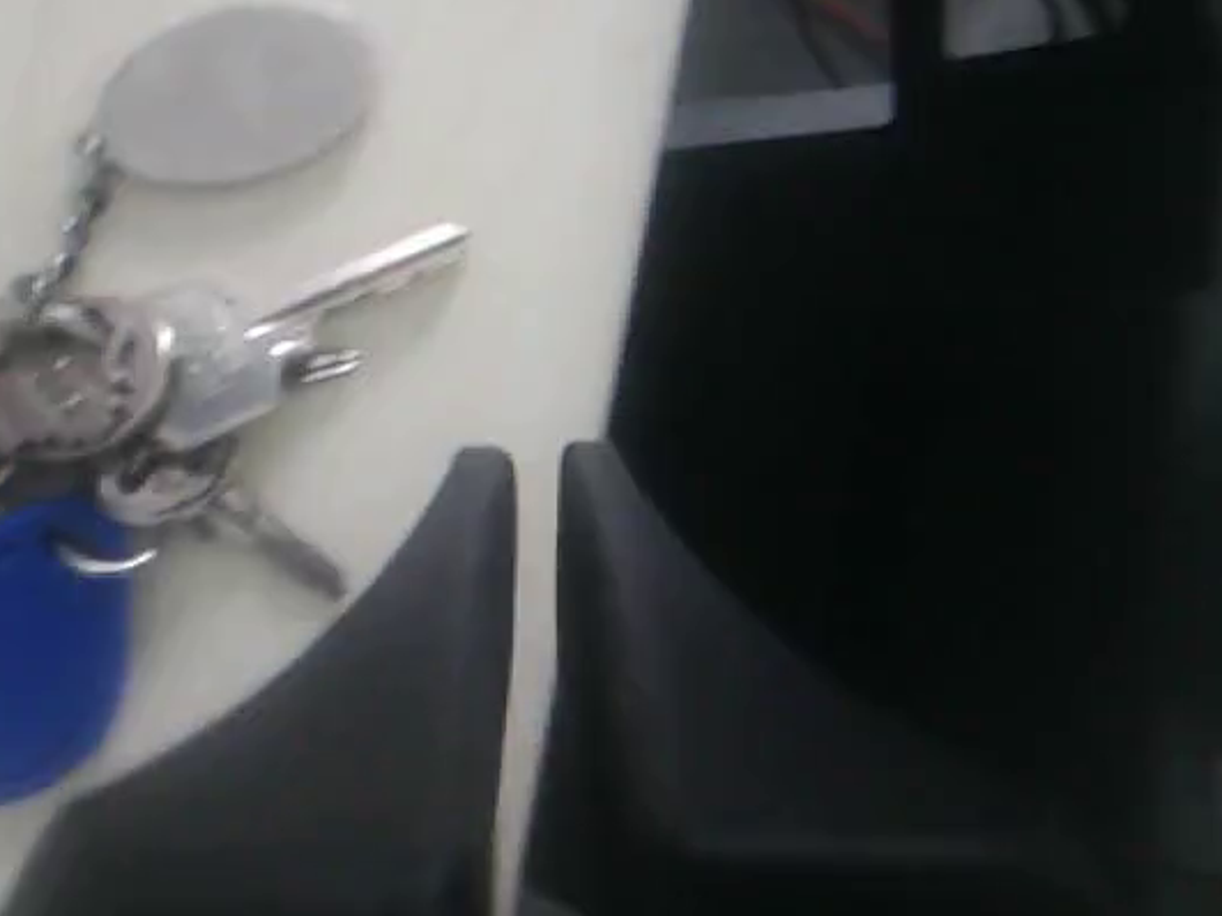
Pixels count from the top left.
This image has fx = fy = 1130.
Input: If you measured the oval grey tag near column 235, row 93 with a tape, what would you get along its longest side (centimetres)?
Output: 3.6 centimetres
Input: How far back from the lens is the keys near column 81, row 390 (centimetres)?
Output: 14.2 centimetres
Input: To pick up the oval grey tag near column 235, row 93, how wide is it across (centimetres)?
Output: 2.5 centimetres
Input: what is distance between the keys near column 81, row 390 and the oval grey tag near column 235, row 93
Use centimetres.
Output: 4.5 centimetres
